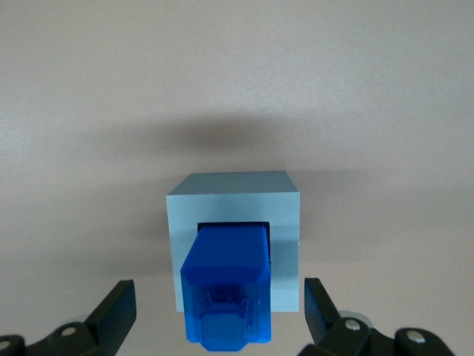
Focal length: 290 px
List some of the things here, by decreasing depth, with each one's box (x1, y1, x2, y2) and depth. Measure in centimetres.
- light blue box: [167, 171, 300, 312], 19.4 cm
- blue plastic block: [181, 222, 271, 351], 14.2 cm

